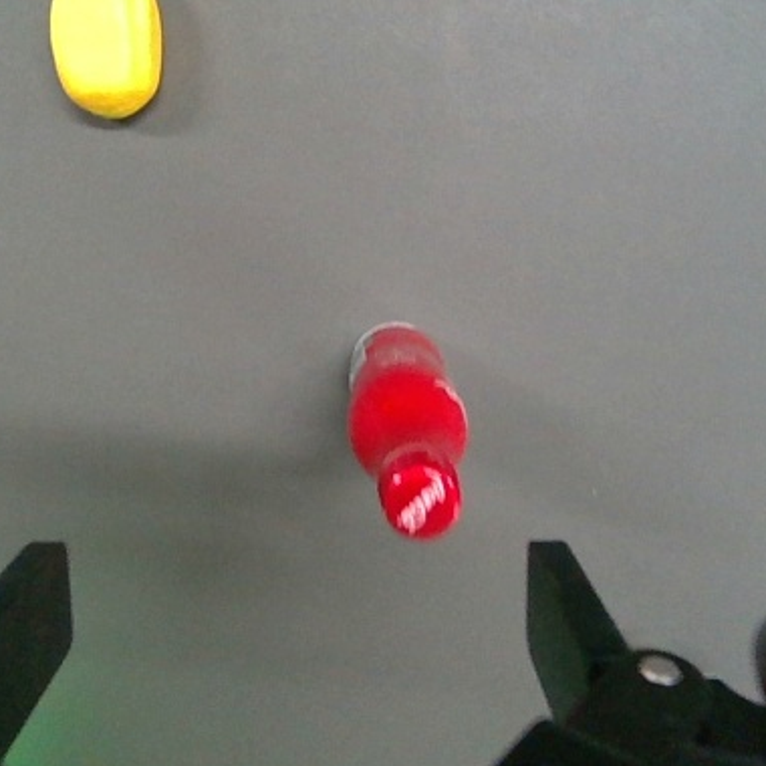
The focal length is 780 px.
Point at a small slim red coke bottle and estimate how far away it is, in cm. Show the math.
Pixel: (406, 418)
Edge pixels: (349, 430), (466, 430)
Apparent size = 466 - 349 = 117 px
Physical size ≈ 4.7 cm
Depth = focal length * physical size / apparent size = 780 * 4.7 / 117 = 31.3 cm
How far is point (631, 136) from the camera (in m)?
0.421
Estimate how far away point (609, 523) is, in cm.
45.4
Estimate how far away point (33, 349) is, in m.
0.439
